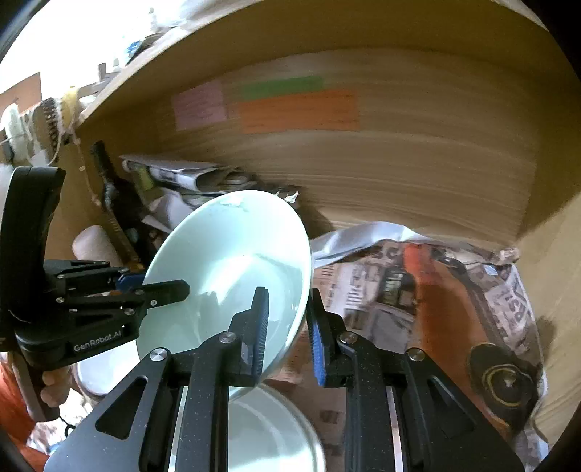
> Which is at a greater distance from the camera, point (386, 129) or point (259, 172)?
Point (259, 172)
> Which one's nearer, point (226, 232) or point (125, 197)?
Point (226, 232)
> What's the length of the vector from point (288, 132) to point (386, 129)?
Around 15.9 centimeters
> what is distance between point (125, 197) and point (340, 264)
Around 37.3 centimeters
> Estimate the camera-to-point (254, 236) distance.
Around 17.1 centimeters
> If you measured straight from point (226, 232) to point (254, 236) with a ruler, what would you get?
Around 2.6 centimeters
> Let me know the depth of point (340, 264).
Around 35.3 centimeters
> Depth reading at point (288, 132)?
Around 34.3 centimeters
